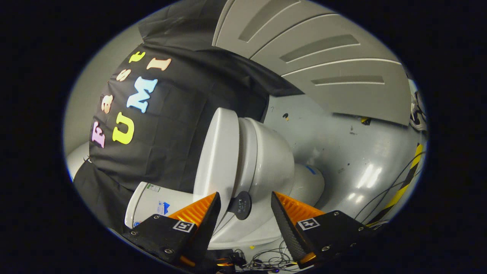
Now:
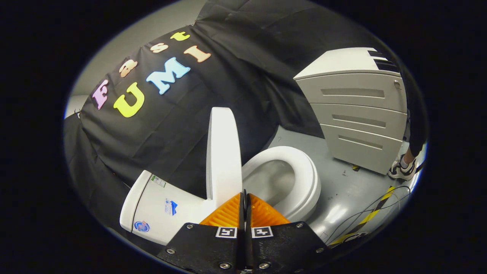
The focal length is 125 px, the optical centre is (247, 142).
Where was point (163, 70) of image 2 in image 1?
[136, 91]
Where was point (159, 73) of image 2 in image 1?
[134, 95]
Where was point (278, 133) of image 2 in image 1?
[270, 103]
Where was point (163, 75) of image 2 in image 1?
[138, 96]
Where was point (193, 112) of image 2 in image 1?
[177, 115]
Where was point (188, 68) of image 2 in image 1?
[155, 80]
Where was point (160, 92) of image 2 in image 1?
[142, 111]
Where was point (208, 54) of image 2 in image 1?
[169, 60]
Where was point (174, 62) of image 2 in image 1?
[142, 80]
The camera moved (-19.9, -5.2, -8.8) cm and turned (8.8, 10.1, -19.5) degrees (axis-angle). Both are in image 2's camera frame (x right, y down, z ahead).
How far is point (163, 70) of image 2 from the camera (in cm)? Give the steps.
Match in image 1: (136, 91)
Lens distortion: too large to triangulate
Depth: about 73.5 cm
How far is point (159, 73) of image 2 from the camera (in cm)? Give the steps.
Match in image 1: (134, 95)
Lens distortion: too large to triangulate
Depth: about 72.5 cm
